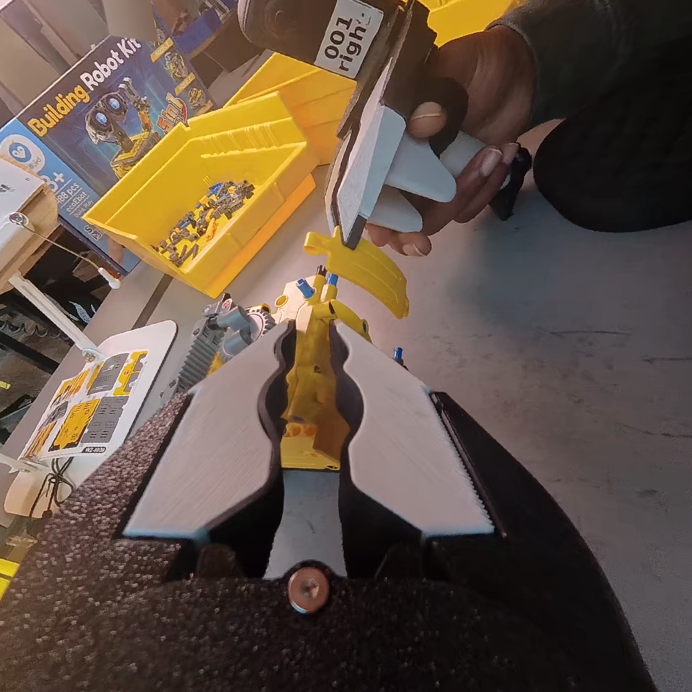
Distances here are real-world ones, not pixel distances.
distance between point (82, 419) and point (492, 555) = 42.2 centimeters.
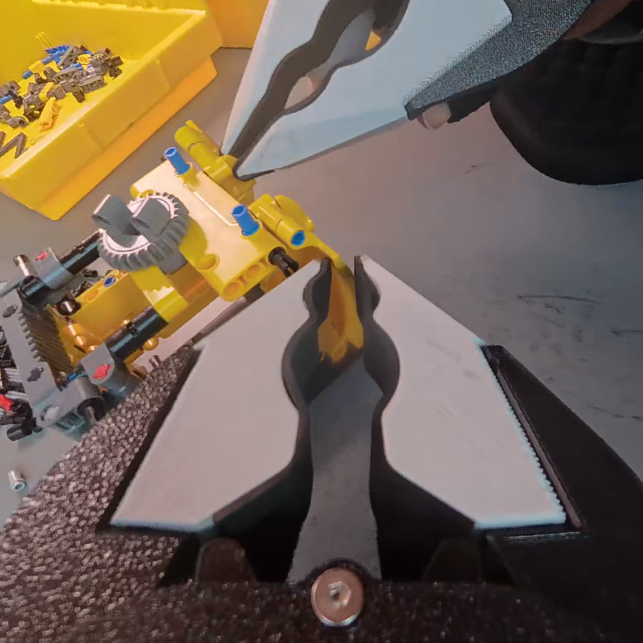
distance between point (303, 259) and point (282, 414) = 7.7 centimeters.
